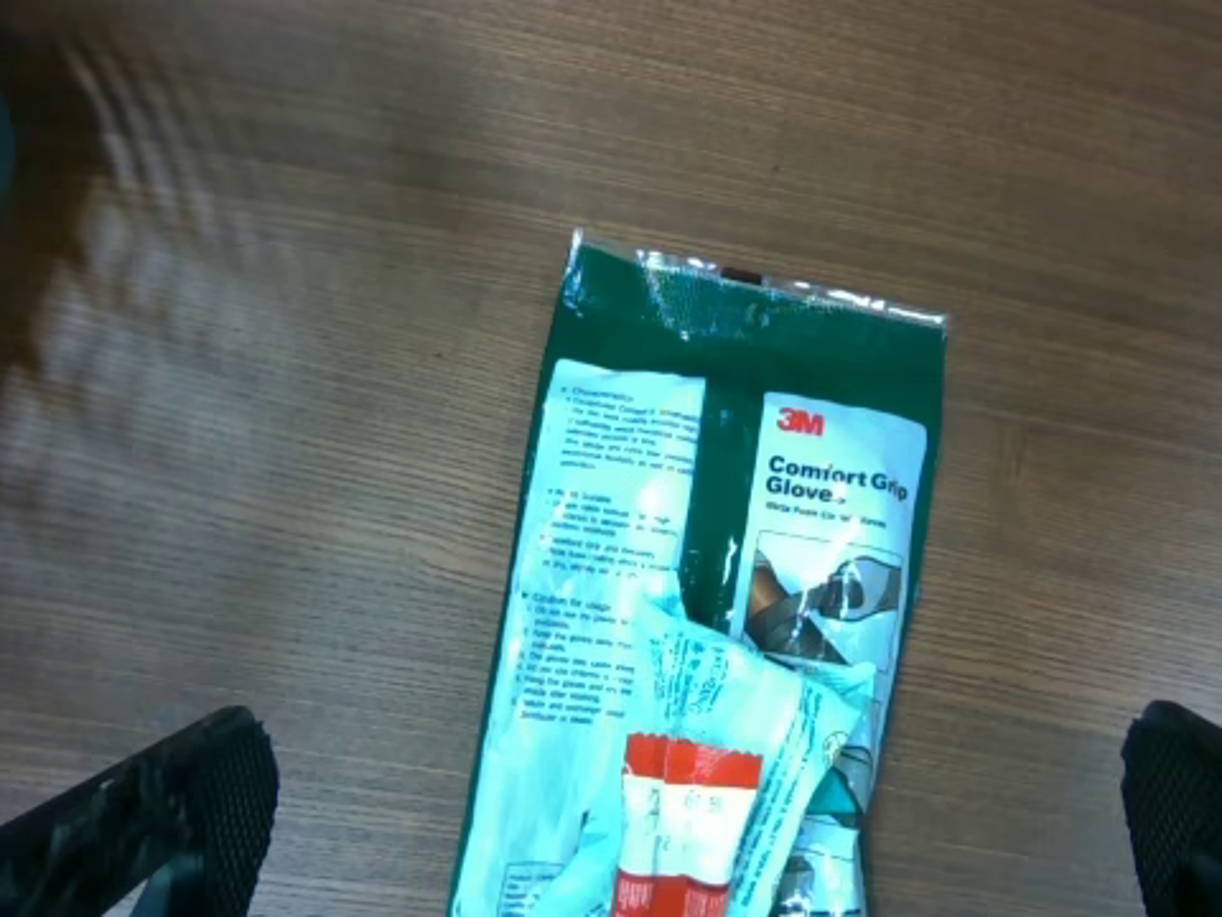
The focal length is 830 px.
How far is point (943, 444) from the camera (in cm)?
29.7
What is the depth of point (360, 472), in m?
0.269
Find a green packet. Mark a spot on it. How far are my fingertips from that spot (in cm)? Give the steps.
Where the fingertips would meet: pixel (705, 754), depth ≈ 9.5 cm
Green packet: pixel (734, 444), depth ≈ 27.3 cm
Forward = object depth - fingertip depth = 27.3 - 9.5 = 17.8 cm
Right of the fingertips ≈ 0.8 cm
Down from the fingertips ≈ -3.9 cm
Straight-line distance = sqrt(forward^2 + right^2 + down^2) = sqrt(17.8^2 + 0.8^2 + (-3.9)^2) = 18.2 cm
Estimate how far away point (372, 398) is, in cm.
27.4
